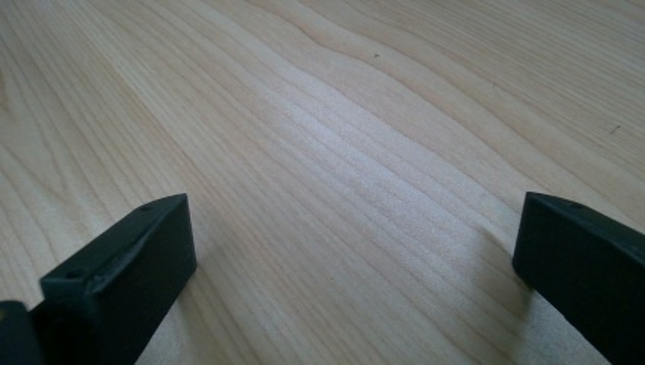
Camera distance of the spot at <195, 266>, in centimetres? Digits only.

9.2

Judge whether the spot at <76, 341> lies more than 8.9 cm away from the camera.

no

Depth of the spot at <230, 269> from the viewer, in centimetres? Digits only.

9.3

